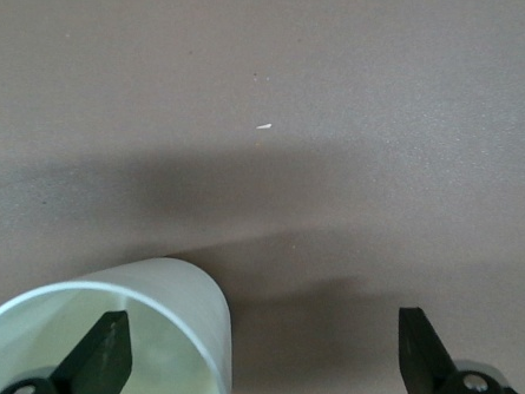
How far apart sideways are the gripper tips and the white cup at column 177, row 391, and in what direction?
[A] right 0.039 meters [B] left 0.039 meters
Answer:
B
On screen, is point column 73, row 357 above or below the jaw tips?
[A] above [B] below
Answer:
B
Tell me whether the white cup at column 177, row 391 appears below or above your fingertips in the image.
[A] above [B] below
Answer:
B
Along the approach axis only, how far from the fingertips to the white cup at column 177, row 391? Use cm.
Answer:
2.4 centimeters
